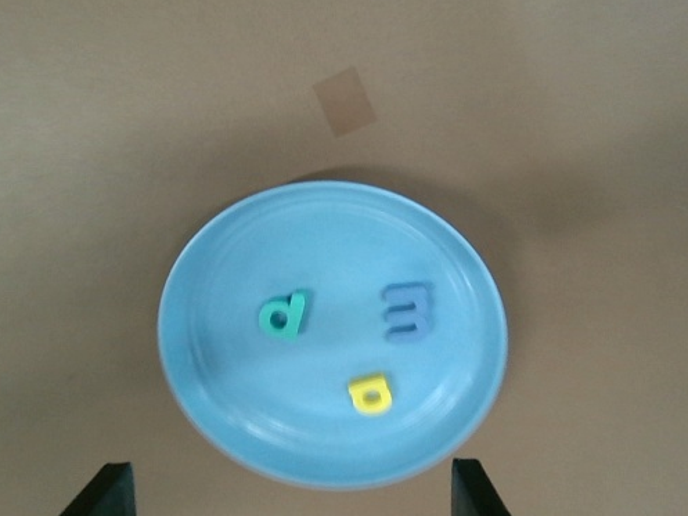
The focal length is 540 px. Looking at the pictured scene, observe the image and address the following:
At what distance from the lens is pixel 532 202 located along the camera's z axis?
0.974 feet

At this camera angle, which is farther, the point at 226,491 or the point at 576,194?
the point at 226,491

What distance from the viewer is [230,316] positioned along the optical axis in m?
0.320

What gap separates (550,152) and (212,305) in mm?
207

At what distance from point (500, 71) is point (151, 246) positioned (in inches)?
8.49

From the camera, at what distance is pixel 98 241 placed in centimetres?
31.4

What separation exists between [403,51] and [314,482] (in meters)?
0.261

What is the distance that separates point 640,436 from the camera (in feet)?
1.139

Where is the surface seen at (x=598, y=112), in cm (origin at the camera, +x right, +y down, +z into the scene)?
(13.1, -7.5, 28.0)

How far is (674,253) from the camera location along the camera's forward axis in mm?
304

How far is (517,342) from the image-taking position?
32.7cm

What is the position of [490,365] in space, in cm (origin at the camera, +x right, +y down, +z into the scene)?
(8.5, 6.2, 31.0)

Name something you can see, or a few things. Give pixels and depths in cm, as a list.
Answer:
- blue plate (334, 331): 32.4 cm

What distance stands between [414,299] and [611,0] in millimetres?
178

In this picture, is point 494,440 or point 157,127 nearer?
point 157,127

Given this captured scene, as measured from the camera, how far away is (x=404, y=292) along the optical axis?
307 millimetres

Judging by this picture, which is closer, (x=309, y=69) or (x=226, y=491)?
(x=309, y=69)

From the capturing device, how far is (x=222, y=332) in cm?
32.3
